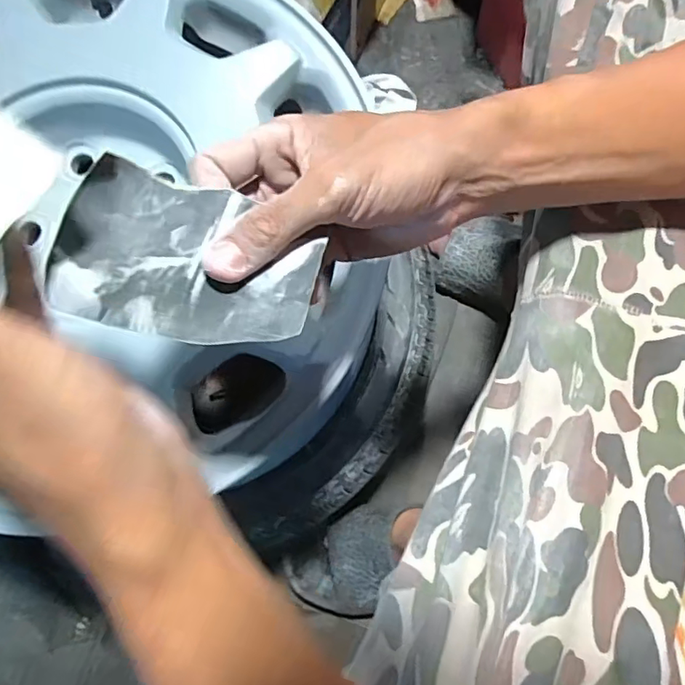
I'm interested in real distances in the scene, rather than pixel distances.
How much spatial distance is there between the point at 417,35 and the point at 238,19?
46.4cm

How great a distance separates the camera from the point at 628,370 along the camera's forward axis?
0.947 feet

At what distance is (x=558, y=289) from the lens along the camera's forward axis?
0.304 metres

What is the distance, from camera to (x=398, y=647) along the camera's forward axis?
0.859 ft

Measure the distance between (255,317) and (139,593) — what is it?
10.9 centimetres

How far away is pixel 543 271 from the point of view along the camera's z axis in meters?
0.311

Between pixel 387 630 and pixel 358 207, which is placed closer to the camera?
pixel 358 207

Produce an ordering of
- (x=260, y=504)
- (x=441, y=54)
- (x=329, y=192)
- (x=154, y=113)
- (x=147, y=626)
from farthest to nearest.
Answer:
(x=441, y=54)
(x=260, y=504)
(x=154, y=113)
(x=329, y=192)
(x=147, y=626)

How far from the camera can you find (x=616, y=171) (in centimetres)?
26.8

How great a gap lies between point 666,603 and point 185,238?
0.278 meters

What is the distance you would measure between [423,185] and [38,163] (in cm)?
32.9

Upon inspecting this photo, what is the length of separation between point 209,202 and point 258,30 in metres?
0.257

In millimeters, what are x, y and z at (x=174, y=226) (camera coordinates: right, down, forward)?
(-72, -50, 231)

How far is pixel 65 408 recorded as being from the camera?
0.161 metres

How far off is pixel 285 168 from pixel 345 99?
17.3 centimetres

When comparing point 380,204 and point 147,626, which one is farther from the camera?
point 380,204

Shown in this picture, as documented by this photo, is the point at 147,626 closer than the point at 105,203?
Yes

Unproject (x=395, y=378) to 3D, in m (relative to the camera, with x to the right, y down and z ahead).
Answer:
(0.054, 0.037, 0.544)

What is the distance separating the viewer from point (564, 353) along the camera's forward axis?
29.3 cm

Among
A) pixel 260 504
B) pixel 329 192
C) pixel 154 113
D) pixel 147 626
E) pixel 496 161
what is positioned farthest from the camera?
pixel 260 504

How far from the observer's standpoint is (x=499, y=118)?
0.796 ft

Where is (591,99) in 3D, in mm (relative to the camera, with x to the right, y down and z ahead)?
(118, -114, 252)

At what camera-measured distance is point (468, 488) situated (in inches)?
11.02
